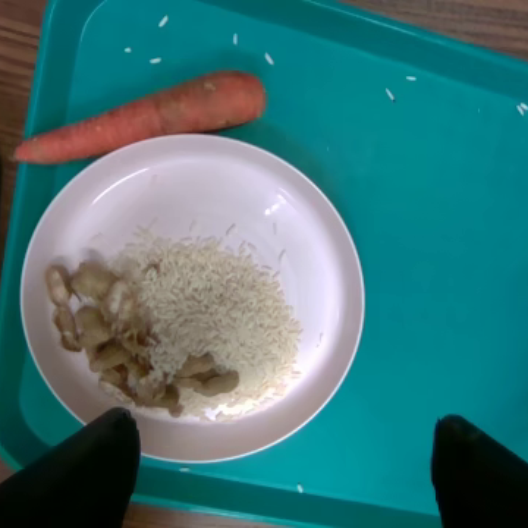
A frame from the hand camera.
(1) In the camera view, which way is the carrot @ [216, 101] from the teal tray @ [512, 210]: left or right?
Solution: left
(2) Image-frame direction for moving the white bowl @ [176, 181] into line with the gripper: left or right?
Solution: right
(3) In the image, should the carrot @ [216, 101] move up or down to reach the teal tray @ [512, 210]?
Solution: down
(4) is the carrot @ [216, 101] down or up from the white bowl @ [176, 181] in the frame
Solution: up
